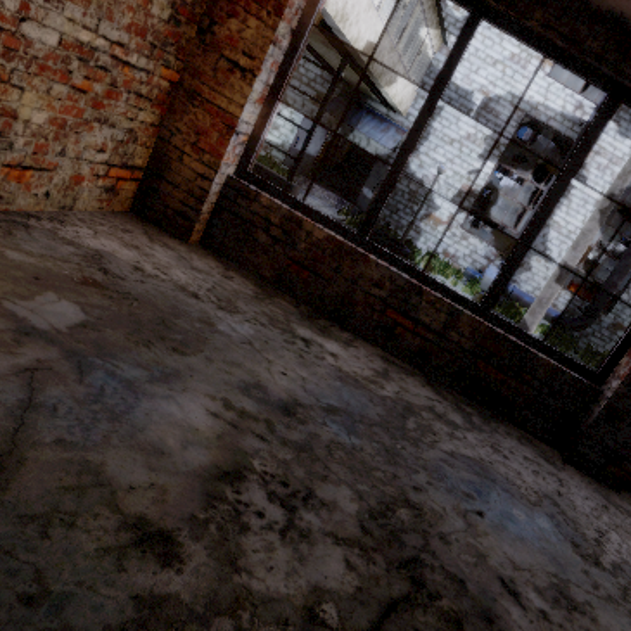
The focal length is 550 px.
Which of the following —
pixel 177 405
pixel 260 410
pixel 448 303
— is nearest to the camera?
pixel 177 405

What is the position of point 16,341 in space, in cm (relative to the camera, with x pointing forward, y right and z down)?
(273, -133, 13)

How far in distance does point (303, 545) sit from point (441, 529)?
920mm

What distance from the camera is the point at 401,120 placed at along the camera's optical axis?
23.3 meters

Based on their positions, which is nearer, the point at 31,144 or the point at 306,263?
the point at 31,144

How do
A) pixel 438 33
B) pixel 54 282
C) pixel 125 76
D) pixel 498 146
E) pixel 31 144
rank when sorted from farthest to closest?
pixel 498 146, pixel 438 33, pixel 125 76, pixel 31 144, pixel 54 282

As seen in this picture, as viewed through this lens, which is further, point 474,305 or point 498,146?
point 498,146

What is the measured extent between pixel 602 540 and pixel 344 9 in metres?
11.7

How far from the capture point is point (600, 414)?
4479mm

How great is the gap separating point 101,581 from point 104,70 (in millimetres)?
3570

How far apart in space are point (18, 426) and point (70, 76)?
2.63m

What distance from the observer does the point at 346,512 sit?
2.58 metres

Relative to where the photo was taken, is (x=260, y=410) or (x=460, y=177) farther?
(x=460, y=177)

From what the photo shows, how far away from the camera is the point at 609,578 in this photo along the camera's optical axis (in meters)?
3.09

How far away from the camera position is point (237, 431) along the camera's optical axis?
283cm

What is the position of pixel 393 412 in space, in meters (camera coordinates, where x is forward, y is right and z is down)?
(3.93, 0.58, 0.71)

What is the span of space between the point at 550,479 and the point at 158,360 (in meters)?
3.08

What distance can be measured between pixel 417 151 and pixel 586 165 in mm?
6884

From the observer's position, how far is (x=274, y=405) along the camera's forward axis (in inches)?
128

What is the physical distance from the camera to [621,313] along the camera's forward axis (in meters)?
22.1

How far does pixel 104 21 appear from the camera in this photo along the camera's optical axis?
3987mm

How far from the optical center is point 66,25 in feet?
12.3

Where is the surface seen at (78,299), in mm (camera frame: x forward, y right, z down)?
(3366, -1302, -68)
